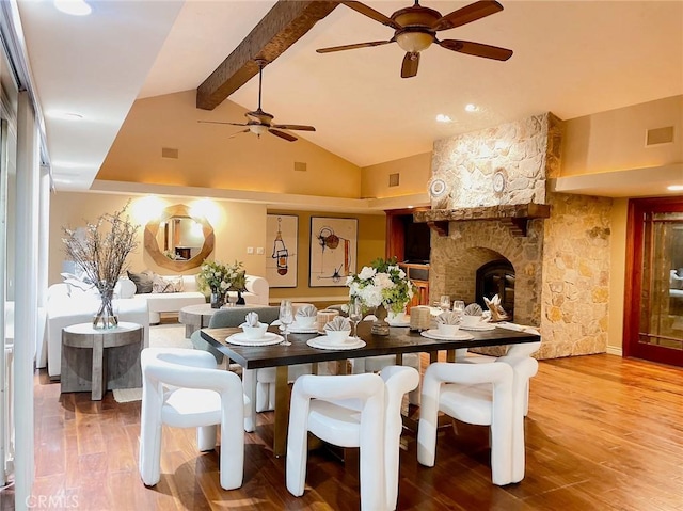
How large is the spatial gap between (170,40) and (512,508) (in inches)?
236

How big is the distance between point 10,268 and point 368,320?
218 centimetres

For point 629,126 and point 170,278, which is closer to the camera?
point 629,126

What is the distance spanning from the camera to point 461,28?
4840 mm

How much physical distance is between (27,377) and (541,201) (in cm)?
546

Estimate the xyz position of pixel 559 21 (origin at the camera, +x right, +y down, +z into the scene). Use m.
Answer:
(1.91, -2.05, 4.48)

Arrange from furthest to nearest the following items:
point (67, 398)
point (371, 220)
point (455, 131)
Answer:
point (371, 220), point (455, 131), point (67, 398)

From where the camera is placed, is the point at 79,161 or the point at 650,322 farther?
the point at 650,322

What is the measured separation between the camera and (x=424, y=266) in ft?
30.3

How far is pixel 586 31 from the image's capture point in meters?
4.53

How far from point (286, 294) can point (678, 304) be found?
22.1 feet

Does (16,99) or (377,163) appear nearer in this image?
(16,99)

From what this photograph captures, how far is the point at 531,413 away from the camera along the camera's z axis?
4.21 m

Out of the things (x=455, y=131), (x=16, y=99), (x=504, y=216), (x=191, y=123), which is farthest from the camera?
(x=191, y=123)

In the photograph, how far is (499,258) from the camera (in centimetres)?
761

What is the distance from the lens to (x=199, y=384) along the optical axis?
8.70ft

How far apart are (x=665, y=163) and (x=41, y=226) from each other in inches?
252

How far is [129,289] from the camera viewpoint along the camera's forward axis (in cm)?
743

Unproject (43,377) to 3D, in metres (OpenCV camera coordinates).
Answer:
(-2.78, 1.13, 4.77)

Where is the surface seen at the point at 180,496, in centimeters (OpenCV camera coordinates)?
(-84, 126, 268)

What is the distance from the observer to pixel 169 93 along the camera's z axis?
8.59 metres

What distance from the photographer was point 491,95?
6.05 m

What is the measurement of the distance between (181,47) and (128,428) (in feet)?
15.9
